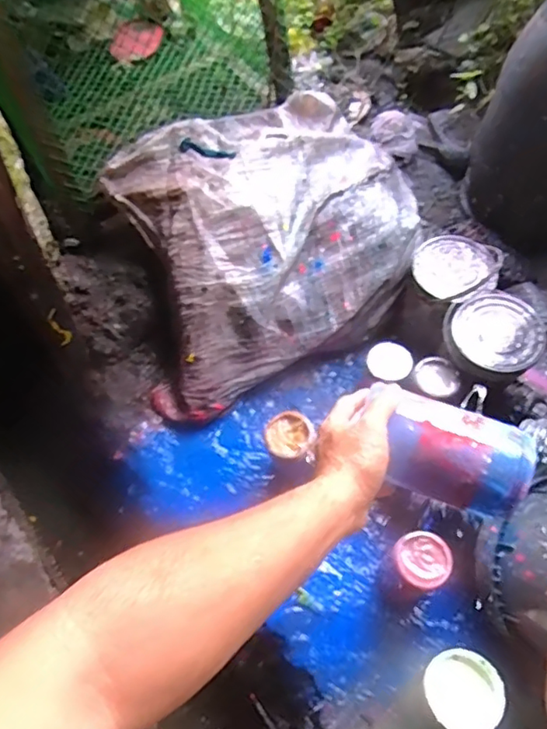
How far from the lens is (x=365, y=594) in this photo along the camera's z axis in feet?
3.516

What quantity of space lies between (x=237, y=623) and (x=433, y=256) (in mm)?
1000

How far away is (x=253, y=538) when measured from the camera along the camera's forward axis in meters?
0.416

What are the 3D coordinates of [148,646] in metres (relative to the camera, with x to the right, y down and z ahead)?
(-0.075, 0.168, 0.335)

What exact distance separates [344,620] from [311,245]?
757 millimetres

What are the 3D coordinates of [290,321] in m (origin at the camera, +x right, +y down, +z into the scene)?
(0.038, -0.093, 1.205)

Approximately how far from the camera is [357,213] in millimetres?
1199

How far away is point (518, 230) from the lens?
4.466 feet

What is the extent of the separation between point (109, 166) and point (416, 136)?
0.890 meters

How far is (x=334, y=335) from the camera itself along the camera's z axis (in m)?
1.233

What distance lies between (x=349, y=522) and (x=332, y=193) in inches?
35.91

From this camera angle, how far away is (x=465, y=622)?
1025 mm

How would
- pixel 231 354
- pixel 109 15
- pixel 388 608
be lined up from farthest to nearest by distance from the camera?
pixel 109 15 > pixel 231 354 > pixel 388 608

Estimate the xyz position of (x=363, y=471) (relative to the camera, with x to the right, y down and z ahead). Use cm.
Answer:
(7.8, 9.3, 49.0)

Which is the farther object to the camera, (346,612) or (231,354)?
(231,354)

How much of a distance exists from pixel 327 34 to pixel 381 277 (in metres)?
1.154

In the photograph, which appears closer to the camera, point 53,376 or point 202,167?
point 202,167

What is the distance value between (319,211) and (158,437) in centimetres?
60.9

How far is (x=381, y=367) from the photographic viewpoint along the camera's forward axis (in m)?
1.159

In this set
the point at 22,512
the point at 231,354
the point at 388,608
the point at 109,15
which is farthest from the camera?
the point at 109,15

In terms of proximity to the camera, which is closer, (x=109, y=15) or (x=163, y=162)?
(x=163, y=162)

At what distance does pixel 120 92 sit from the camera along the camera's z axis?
1.537 m

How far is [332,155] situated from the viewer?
131.3 centimetres
